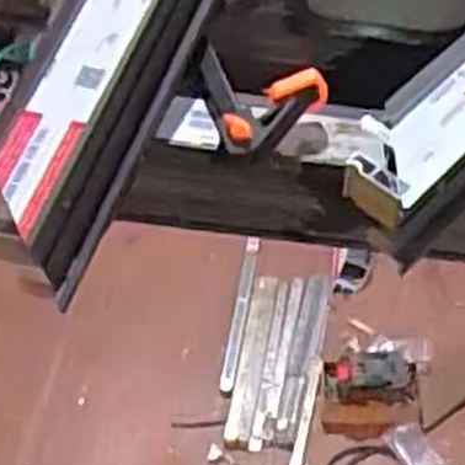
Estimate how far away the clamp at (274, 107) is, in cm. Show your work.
Edges: (204, 98), (328, 98)
True size ≈ 8.9 cm
Apparent size = 328 − 204 = 124 px
Focal length ≈ 950 px
Depth = focal length × true size ÷ apparent size = 950 × 8.9 ÷ 124 = 68.2 cm
